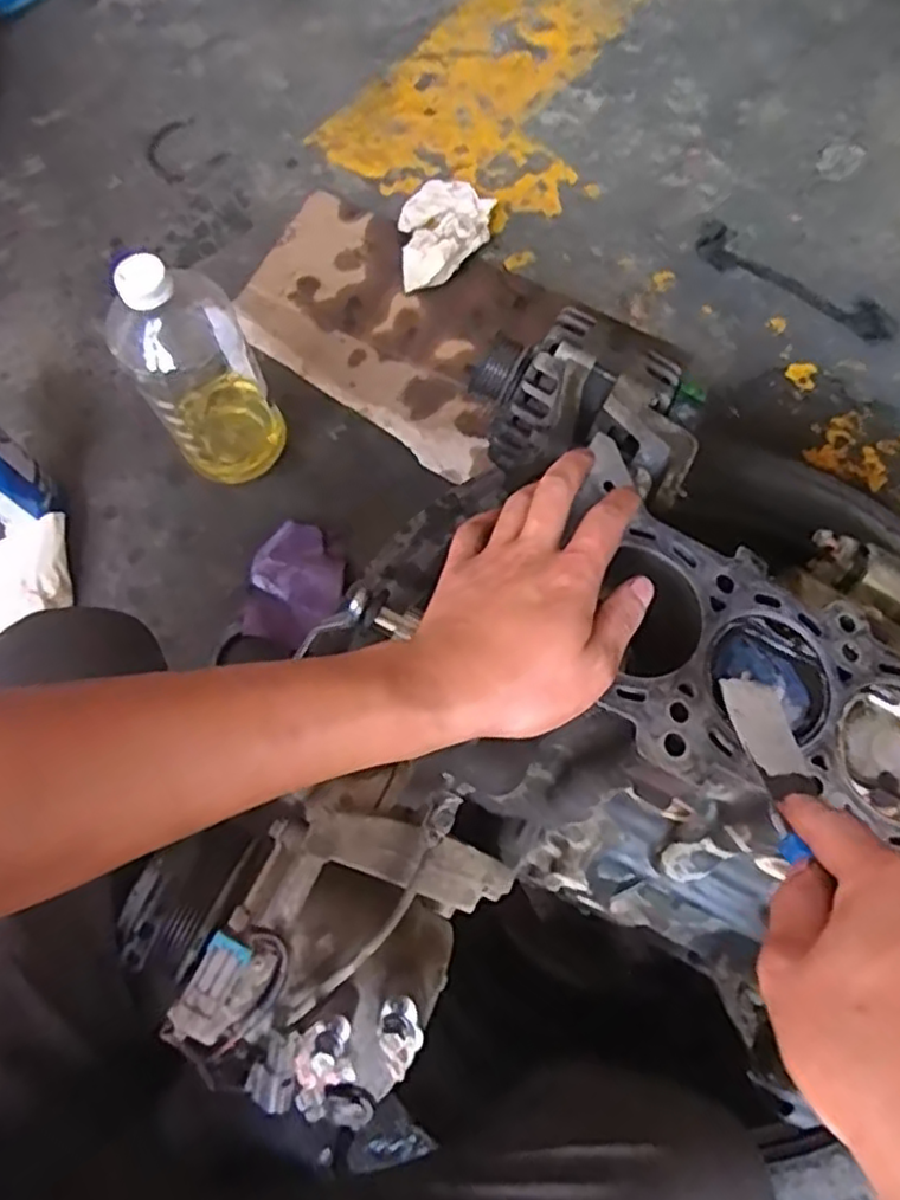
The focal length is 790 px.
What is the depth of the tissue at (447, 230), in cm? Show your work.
Edge pixels: (403, 287), (494, 198)
True size ≈ 14.9 cm
Apparent size = √((494 − 403)² + (287 − 198)²) = 127 px
Depth = focal length × true size / apparent size = 790 × 14.9 / 127 = 92.7 cm
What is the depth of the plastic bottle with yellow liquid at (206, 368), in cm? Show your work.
Edge pixels: (121, 257), (269, 472)
True size ≈ 24.2 cm
Apparent size = √((269 − 121)² + (472 − 257)²) = 261 px
Depth = focal length × true size / apparent size = 790 × 24.2 / 261 = 73.2 cm
